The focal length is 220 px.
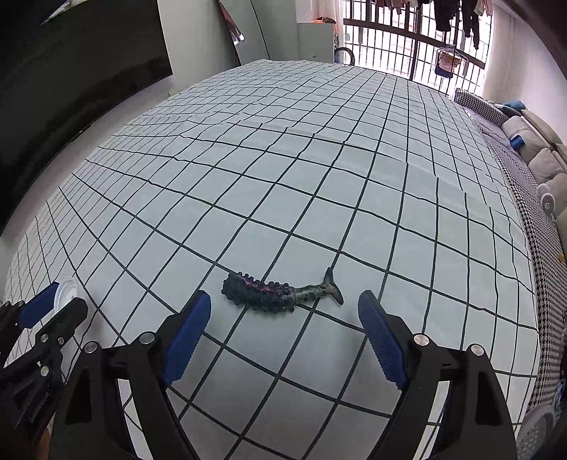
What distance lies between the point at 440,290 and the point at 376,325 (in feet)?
0.279

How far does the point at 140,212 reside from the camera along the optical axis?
0.630 ft

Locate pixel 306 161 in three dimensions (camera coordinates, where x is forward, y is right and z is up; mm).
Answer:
(218, 23, 84)

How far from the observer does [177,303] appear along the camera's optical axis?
13.8cm

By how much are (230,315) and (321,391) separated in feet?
0.244

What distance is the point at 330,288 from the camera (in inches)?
5.37

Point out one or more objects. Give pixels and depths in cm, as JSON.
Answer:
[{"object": "dark tentacle-shaped toy", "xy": [276, 292], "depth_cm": 12.8}]

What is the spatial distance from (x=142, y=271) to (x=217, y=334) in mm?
88

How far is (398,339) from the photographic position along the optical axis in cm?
7.1

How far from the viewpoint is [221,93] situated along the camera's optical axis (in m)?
0.400

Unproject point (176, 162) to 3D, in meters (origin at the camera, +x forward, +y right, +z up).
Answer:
(0.238, -0.136, 0.099)

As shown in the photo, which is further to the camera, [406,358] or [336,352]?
[336,352]

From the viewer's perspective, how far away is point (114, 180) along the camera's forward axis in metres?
0.239

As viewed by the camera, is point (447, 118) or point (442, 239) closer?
point (442, 239)

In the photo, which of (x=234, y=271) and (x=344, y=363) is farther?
(x=234, y=271)

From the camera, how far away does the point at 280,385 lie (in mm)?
106

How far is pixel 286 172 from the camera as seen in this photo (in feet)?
0.686

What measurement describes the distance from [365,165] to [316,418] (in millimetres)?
227
